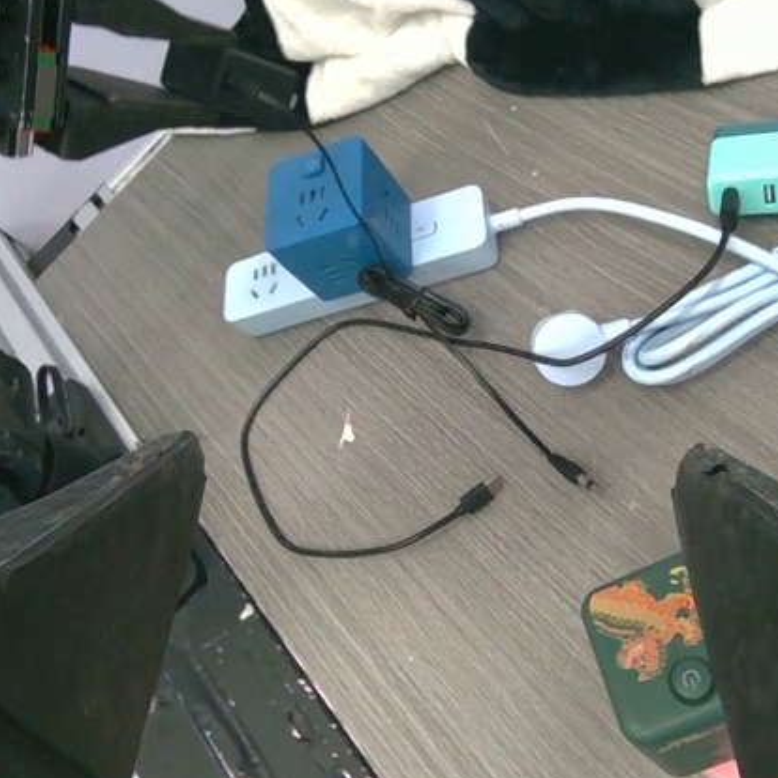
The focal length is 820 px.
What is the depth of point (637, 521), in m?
0.379
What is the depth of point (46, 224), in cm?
70.4
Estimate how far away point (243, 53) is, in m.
0.348
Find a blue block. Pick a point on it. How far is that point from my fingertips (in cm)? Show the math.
Where the fingertips would meet: pixel (434, 462), depth ~ 14.9 cm
Blue block: pixel (318, 239), depth ~ 41.6 cm
Ahead = object depth - fingertip depth = 41.6 - 14.9 = 26.7 cm
Right of the fingertips ~ -6.4 cm
Down from the fingertips ~ -8.1 cm
Total distance = sqrt(ahead**2 + right**2 + down**2) = sqrt(26.7**2 + (-6.4)**2 + (-8.1)**2) = 28.6 cm
